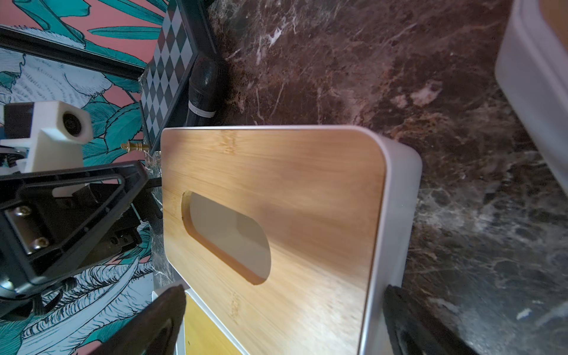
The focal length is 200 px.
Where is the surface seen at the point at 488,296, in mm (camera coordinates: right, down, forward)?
(124, 64, 119)

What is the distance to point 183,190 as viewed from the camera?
176mm

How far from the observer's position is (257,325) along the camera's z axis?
0.125 meters

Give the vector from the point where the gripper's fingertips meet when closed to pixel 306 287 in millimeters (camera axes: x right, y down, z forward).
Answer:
(12, -1, 5)

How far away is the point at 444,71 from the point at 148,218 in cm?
30.0

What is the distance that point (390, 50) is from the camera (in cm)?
14.2

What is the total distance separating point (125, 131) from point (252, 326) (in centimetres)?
65.7

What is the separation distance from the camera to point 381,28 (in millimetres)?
145

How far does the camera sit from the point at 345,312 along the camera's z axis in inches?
3.46

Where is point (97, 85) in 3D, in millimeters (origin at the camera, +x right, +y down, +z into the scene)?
(-482, -238, 522)

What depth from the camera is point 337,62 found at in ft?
0.555

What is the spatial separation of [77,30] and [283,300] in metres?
0.615

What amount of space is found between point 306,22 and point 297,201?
0.564 feet

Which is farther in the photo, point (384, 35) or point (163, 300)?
point (384, 35)

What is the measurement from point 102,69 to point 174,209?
57.2 centimetres

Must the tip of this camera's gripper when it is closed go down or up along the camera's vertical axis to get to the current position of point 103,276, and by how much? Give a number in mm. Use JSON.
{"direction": "down", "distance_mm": 195}

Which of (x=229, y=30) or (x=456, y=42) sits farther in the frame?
(x=229, y=30)

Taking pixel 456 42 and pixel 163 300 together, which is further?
pixel 456 42

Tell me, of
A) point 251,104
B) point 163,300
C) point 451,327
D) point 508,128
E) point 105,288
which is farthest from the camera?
point 105,288

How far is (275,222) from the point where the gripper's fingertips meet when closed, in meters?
0.034

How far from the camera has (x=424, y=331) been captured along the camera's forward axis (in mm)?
68

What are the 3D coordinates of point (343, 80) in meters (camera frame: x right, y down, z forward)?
(0.053, -0.080, 0.167)

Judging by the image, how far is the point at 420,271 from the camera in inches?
5.52

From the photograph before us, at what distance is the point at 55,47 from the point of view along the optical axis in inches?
17.53

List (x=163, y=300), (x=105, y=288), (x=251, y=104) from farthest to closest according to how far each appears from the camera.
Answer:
1. (x=105, y=288)
2. (x=251, y=104)
3. (x=163, y=300)

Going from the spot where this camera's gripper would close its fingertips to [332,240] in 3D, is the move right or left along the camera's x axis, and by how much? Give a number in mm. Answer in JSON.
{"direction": "right", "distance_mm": 22}

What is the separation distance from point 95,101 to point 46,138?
493 millimetres
